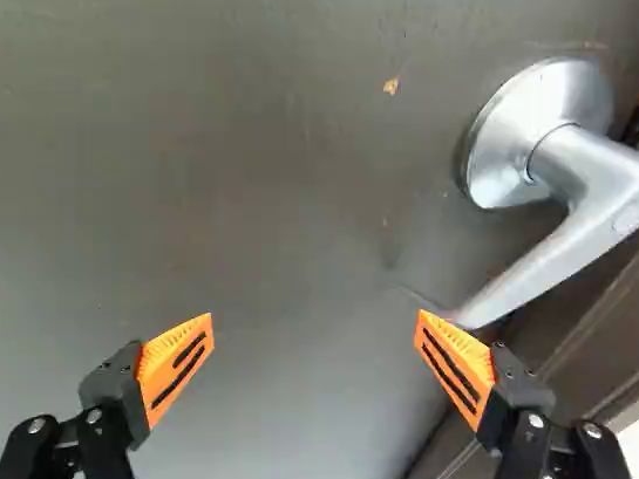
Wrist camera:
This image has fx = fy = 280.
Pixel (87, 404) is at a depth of 94 mm.
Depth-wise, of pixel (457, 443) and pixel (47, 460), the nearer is pixel (47, 460).
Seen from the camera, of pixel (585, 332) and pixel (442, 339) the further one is pixel (585, 332).
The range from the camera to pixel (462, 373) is 133 mm.
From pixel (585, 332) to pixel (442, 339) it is 132 mm.
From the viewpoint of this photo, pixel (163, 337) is 139 mm away.
